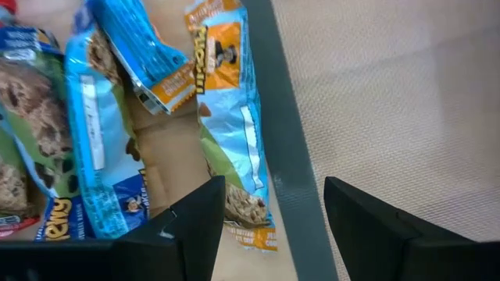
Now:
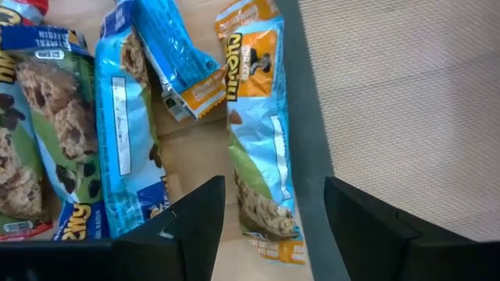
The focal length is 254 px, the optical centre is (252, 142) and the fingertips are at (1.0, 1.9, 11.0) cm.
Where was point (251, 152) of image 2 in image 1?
[222, 143]
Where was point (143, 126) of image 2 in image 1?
[116, 121]
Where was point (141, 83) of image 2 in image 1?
[110, 80]
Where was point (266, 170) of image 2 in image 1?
[238, 161]
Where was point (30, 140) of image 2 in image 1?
[10, 138]
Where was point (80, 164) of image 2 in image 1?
[57, 160]
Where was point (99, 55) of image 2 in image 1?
[67, 54]
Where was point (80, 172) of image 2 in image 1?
[58, 169]
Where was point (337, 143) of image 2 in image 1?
[312, 131]
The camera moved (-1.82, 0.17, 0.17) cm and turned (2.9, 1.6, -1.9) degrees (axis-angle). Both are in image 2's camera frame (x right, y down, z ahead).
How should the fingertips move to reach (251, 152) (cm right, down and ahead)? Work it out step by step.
Match in image 1: (222, 143)
Lens distortion: small
Corrected for the turn = (222, 143) rotated by (-2.9, -1.6, 1.9) degrees = (215, 155)
Shift in x = 215 − 251 = -36 px
Pixels from centre = 215 − 252 = -37 px
Depth = (focal length × move right − pixels from centre × move ahead) / shift = (254 × (-1.82) − (-37) × 0.17) / (-36) = (-462.28 − (-6.29)) / (-36) = -455.99 / (-36) = 12.7 cm
Right of the camera = (x − centre x) × depth / focal length = (251 − 252) × 12.7 / 254 = 0.0 cm
Down from the camera = (y − centre y) × depth / focal length = (152 − 142) × 12.7 / 254 = 0.5 cm
Offset = (right, down, depth) − fingertips = (0.0, 0.5, 12.7) − (1.0, 1.9, 11.0) = (-1.0, -1.4, 1.7) cm
Between the fingers? no
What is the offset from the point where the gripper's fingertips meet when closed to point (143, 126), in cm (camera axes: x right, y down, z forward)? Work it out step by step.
Match in image 1: (116, 121)
Lens distortion: small
Corrected for the turn = (116, 121) rotated by (-2.9, -1.6, 1.9) degrees = (108, 129)
Shift in x = 108 − 143 = -35 px
Pixels from centre = 108 − 252 = -144 px
Depth = (focal length × move right − pixels from centre × move ahead) / shift = (254 × (-1.82) − (-144) × 0.17) / (-35) = (-462.28 − (-24.48)) / (-35) = -437.8 / (-35) = 12.5 cm
Right of the camera = (x − centre x) × depth / focal length = (143 − 252) × 12.5 / 254 = -5.4 cm
Down from the camera = (y − centre y) × depth / focal length = (126 − 142) × 12.5 / 254 = -0.8 cm
Offset = (right, down, depth) − fingertips = (-5.4, -0.8, 12.5) − (1.0, 1.9, 11.0) = (-6.4, -2.7, 1.5) cm
Between the fingers? no
